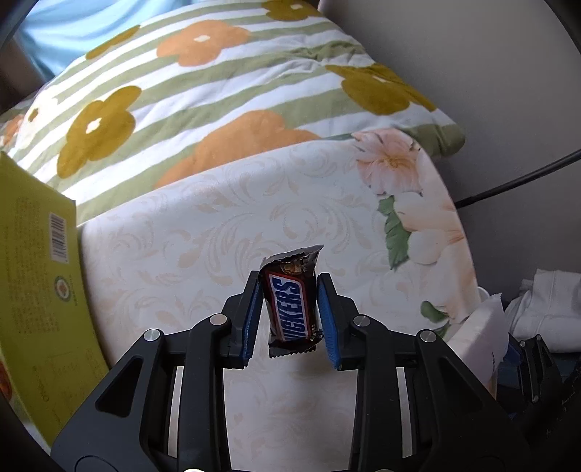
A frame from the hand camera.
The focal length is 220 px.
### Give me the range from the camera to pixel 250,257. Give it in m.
0.164 metres

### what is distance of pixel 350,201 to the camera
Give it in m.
0.185 metres

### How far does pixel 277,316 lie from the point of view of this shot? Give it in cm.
10.9 centimetres

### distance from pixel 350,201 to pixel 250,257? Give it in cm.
9.4 centimetres

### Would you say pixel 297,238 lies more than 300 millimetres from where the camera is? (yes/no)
no

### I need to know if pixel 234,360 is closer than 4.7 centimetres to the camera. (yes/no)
no

